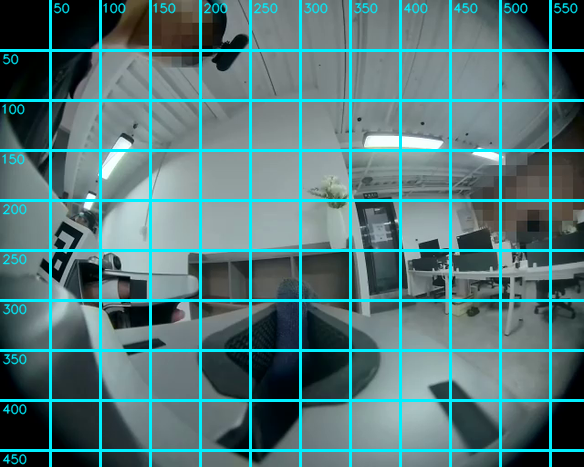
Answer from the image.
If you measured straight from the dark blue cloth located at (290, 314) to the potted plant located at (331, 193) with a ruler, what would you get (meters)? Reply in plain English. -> In the real scene, the dark blue cloth located at (290, 314) and the potted plant located at (331, 193) are separated by 0.546 m, point to point.
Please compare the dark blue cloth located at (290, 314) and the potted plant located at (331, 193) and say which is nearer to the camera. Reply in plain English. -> Of the dark blue cloth located at (290, 314) and the potted plant located at (331, 193), nearest the camera position is the dark blue cloth.
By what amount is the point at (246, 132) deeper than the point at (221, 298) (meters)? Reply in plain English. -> The front-to-back separation from the point at (221, 298) back to the point at (246, 132) is 0.320 m.
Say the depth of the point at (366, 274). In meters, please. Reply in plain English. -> The point at (366, 274) has a depth from the camera of 0.595 m.
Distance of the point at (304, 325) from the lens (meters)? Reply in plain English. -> The distance between the lens and the point at (304, 325) is 0.089 m.
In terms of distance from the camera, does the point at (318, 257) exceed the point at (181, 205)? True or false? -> false
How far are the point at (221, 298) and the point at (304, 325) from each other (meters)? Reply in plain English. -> The vector from the point at (221, 298) to the point at (304, 325) has a length of 0.736 m.
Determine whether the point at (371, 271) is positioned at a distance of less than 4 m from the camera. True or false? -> true
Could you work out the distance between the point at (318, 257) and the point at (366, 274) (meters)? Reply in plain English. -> The straight-line distance between the point at (318, 257) and the point at (366, 274) is 0.242 m.
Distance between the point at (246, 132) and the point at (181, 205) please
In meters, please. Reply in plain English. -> The 3D distance between the point at (246, 132) and the point at (181, 205) comes to 0.816 m.
